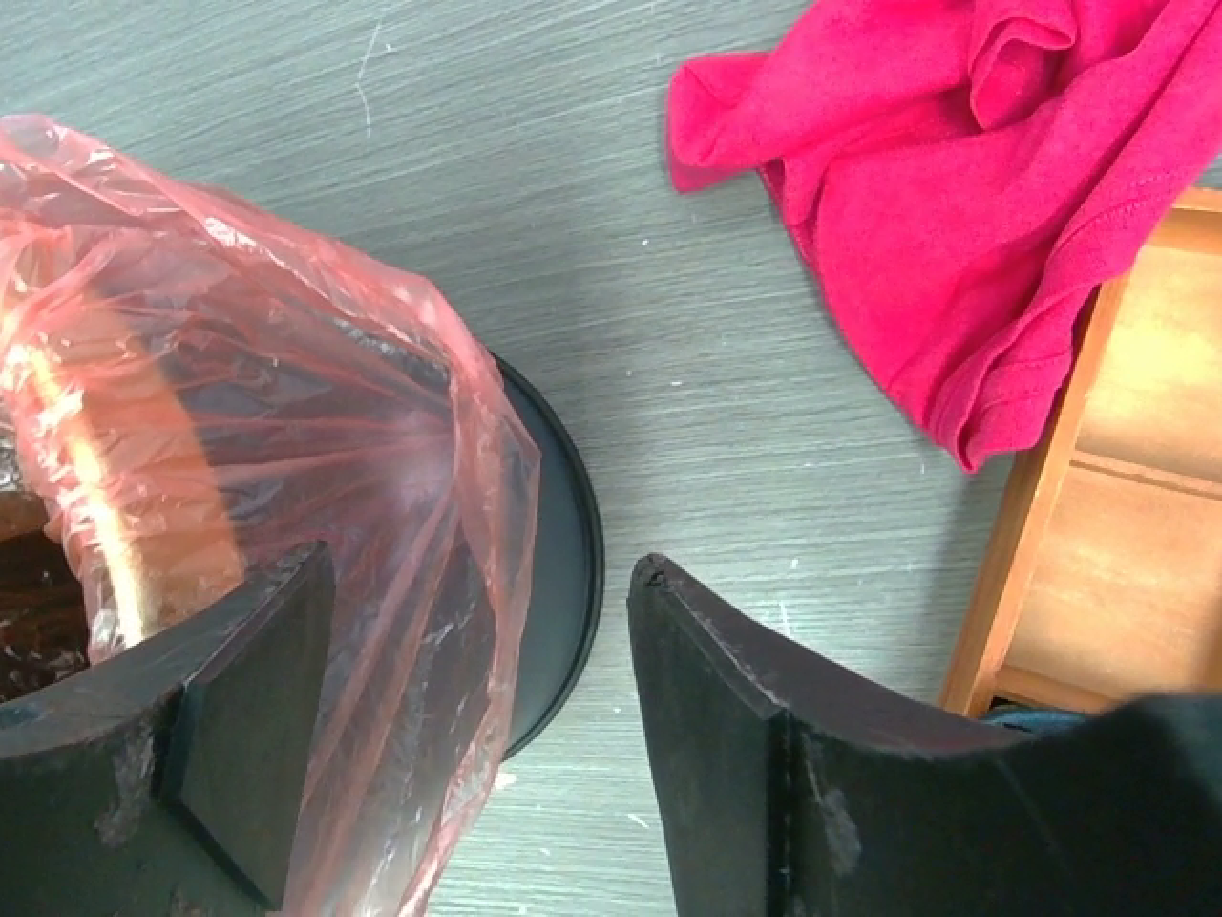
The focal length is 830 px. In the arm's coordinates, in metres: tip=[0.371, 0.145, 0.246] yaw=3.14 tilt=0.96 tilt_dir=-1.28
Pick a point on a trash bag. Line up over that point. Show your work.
Trash bag: at (231, 383)
Going straight down, the gripper lands at: (683, 524)
Error right in the image ≈ -0.047 m
Error up in the image ≈ 0.035 m
Image right, in the arm's axes = (cos(yaw), sin(yaw)) = (cos(3.14), sin(3.14)) = (-1.000, 0.002)
Image up, in the arm's axes = (-sin(yaw), cos(yaw)) = (-0.002, -1.000)
Move = error right × image right + error up × image up = -0.047 × (-1.000, 0.002) + 0.035 × (-0.002, -1.000) = (0.047, -0.035) m
New position = tip + move = (0.371, 0.145) + (0.047, -0.035) = (0.418, 0.110) m
Length of the move = √(0.047² + (-0.035)²) = 0.059 m
Lined up to begin with (within 0.02 m)? 0.059 ≥ 0.02, so no
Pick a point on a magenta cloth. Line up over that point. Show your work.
Magenta cloth: at (972, 138)
Going straight down, the gripper lands at: (683, 524)
Error right in the image ≈ 0.111 m
Error up in the image ≈ 0.142 m
Image right, in the arm's axes = (cos(yaw), sin(yaw)) = (cos(3.14), sin(3.14)) = (-1.000, 0.002)
Image up, in the arm's axes = (-sin(yaw), cos(yaw)) = (-0.002, -1.000)
Move = error right × image right + error up × image up = 0.111 × (-1.000, 0.002) + 0.142 × (-0.002, -1.000) = (-0.111, -0.142) m
New position = tip + move = (0.371, 0.145) + (-0.111, -0.142) = (0.260, 0.003) m
Length of the move = √((-0.111)² + (-0.142)²) = 0.180 m
Lined up to begin with (within 0.02 m)? 0.180 ≥ 0.02, so no
